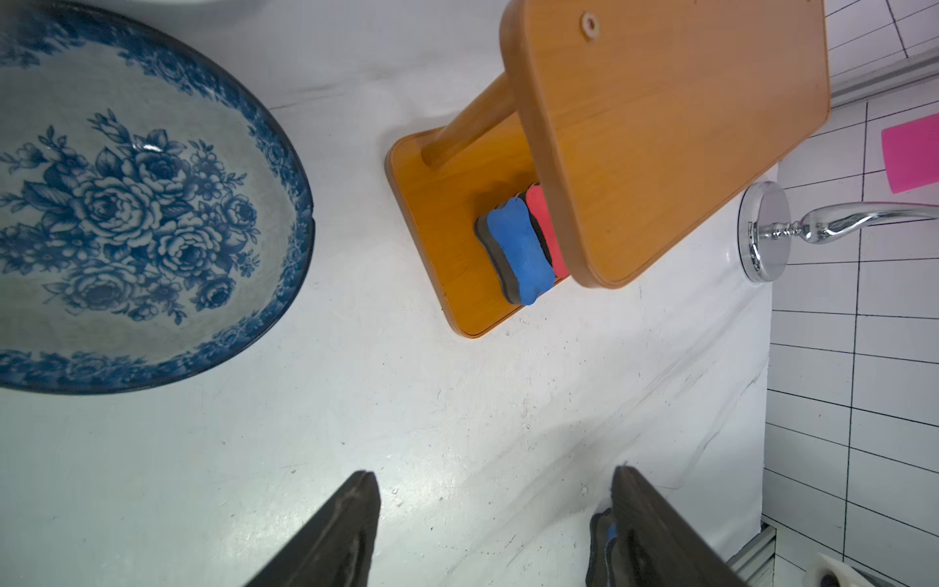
the blue floral bowl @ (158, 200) depth (from camera) = 5.9 inches
the blue eraser depth (from camera) = 9.0 inches
lateral correction for the blue eraser = 0.6 inches right
the blue floral bowl in-plane fingertip correction = 5.9 inches left, 2.2 inches up
